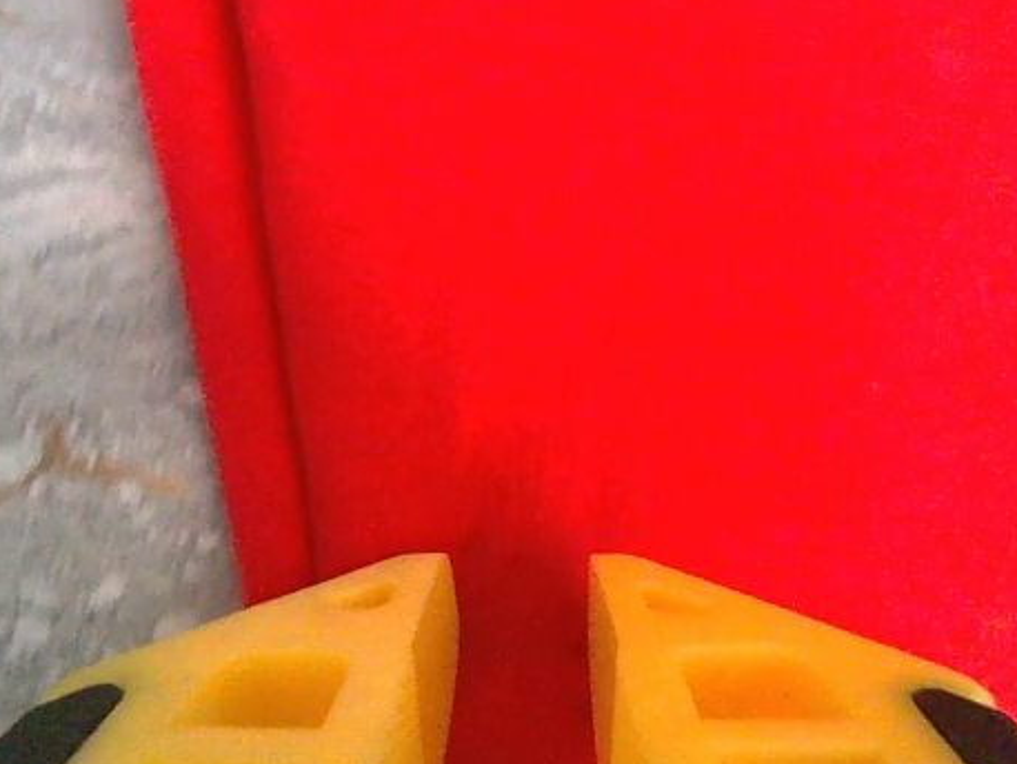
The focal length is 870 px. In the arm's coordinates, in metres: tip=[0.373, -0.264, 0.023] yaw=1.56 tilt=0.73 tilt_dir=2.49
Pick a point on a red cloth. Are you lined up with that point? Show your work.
Red cloth: pixel (725, 103)
Going straight down, the gripper lands at: (492, 594)
Offset right in the image ≈ 0.029 m
Offset up in the image ≈ 0.059 m
Image right, in the arm's axes = (cos(yaw), sin(yaw)) = (cos(1.56), sin(1.56)) = (0.011, 1.000)
Image up, in the arm's axes = (-sin(yaw), cos(yaw)) = (-1.000, 0.011)
Move = offset right * image right + offset up * image up = 0.029 * (0.011, 1.000) + 0.059 * (-1.000, 0.011) = (-0.059, 0.030) m
New position = tip + move = (0.373, -0.264) + (-0.059, 0.030) = (0.314, -0.234) m
Distance to move = sqrt((-0.059)^2 + 0.030^2) = 0.066 m
Lined up (within 0.02 m)? 0.066 >= 0.02, so no
